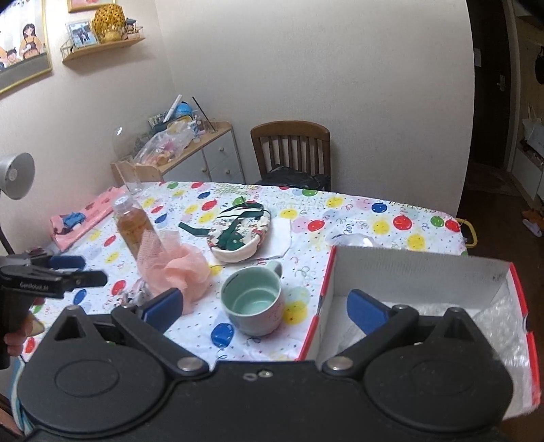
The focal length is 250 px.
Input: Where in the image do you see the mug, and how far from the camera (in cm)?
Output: (253, 299), 38.8 centimetres
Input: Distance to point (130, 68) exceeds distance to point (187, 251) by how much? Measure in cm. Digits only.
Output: 54.0
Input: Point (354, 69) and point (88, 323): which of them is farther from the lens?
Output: point (354, 69)
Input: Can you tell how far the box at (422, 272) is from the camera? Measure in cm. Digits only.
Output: 29.4
